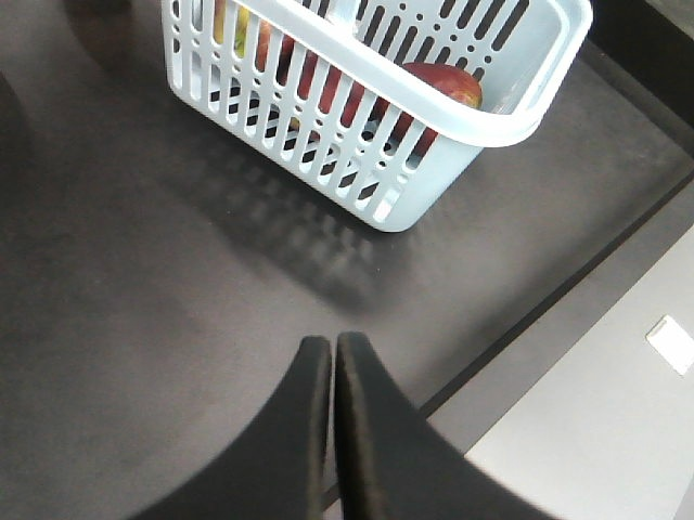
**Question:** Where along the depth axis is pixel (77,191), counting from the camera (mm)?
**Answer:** Approx. 356 mm.

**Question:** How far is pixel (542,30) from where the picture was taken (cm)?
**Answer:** Approx. 39.0 cm.

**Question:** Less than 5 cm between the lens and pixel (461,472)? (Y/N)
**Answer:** N.

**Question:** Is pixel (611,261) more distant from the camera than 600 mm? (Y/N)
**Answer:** N.

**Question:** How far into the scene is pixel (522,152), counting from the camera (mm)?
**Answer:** Approx. 498 mm.

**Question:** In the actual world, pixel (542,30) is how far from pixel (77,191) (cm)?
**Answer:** Approx. 34.2 cm.

